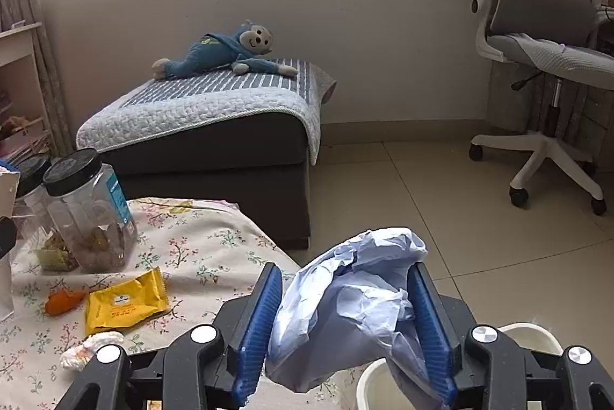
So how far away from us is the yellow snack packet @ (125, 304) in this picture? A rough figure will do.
The camera depth at the yellow snack packet @ (125, 304) is 324 millimetres.

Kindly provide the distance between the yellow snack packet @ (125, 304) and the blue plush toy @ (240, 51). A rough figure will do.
A string stretched from the yellow snack packet @ (125, 304) to the blue plush toy @ (240, 51) would measure 735 millimetres.

